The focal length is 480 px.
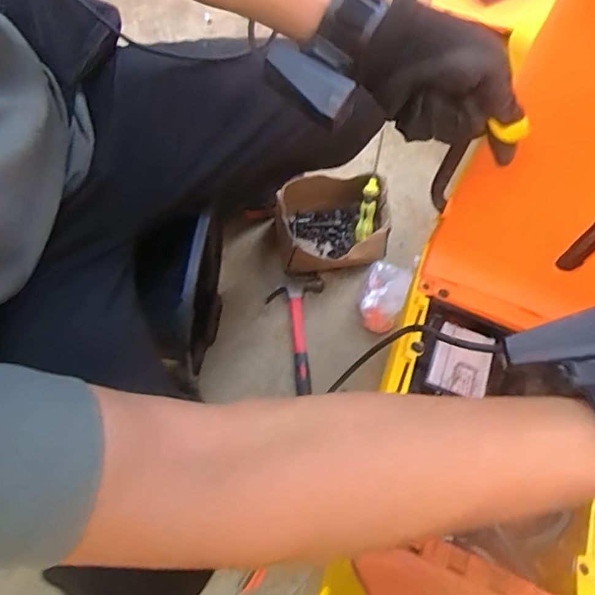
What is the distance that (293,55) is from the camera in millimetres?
340

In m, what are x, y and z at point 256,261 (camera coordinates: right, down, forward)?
(-0.077, -0.066, 0.884)

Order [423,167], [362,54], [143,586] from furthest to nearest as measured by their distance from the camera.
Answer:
[423,167] > [362,54] > [143,586]

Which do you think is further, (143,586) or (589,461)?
(143,586)

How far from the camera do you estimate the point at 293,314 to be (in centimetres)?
85.0

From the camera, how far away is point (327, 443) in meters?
0.226

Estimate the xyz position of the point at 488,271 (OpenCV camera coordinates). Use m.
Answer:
(0.243, -0.034, 0.612)

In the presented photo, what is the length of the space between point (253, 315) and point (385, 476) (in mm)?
656

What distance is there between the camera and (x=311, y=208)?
0.929 meters

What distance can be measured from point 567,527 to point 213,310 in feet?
1.854

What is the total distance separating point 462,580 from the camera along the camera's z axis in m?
0.441

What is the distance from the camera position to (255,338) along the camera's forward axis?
846 mm

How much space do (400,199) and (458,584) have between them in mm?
715

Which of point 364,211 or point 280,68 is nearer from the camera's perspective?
point 280,68

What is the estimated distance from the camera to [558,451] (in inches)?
8.14

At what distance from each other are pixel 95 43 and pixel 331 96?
0.274 metres

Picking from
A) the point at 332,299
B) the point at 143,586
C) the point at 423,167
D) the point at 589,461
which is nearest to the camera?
the point at 589,461

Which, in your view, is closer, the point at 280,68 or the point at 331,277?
the point at 280,68

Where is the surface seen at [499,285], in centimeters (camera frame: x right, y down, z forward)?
(25.6, -1.6, 61.0)

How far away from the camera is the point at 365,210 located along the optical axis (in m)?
0.894

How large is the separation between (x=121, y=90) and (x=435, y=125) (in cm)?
31.1

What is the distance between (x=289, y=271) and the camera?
34.60 inches

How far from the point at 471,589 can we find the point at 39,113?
0.531 m
